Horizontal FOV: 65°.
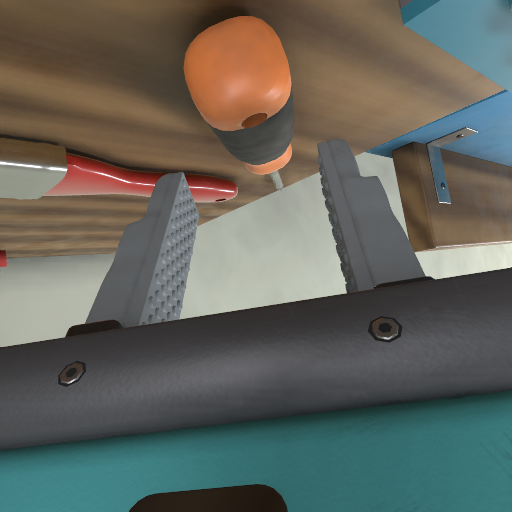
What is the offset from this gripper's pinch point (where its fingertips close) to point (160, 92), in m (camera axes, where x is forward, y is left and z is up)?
(0.013, 0.038, 0.038)

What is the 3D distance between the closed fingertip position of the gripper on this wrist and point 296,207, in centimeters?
64.6

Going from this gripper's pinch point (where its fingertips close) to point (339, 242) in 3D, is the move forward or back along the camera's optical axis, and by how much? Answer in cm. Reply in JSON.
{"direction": "back", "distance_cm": 4.1}

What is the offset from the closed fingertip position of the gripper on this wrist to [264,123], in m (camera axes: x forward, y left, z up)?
(-0.016, -0.003, 0.016)

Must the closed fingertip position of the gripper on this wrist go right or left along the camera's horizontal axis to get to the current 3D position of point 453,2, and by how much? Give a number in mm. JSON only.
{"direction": "right", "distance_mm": 44}

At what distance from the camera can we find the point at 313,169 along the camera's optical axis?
301 mm

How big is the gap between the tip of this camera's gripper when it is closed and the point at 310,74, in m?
0.06

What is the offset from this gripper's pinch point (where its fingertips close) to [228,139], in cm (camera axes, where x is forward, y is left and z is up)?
(-0.7, 0.9, 1.3)

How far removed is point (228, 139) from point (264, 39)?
0.04 metres

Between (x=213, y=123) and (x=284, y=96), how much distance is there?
2.4cm

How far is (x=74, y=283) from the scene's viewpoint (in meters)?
0.50

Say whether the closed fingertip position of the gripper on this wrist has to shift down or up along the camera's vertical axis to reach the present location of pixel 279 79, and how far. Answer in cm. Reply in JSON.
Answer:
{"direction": "up", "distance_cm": 2.4}

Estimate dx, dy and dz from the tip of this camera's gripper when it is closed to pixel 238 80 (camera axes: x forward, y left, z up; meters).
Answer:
(-0.034, 0.005, 0.023)

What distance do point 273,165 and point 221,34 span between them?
0.09m

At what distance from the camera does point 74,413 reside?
0.06 metres

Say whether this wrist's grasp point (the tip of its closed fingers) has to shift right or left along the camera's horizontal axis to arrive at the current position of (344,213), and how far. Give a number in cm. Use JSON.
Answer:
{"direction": "right", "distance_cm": 2.4}

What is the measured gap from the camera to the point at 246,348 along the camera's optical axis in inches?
2.46

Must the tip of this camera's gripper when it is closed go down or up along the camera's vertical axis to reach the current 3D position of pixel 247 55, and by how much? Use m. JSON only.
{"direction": "up", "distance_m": 0.030}

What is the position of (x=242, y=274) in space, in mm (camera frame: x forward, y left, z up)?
(673, 22, -31)

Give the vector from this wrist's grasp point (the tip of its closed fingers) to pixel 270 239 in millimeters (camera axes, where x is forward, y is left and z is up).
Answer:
(578, -27, 2)
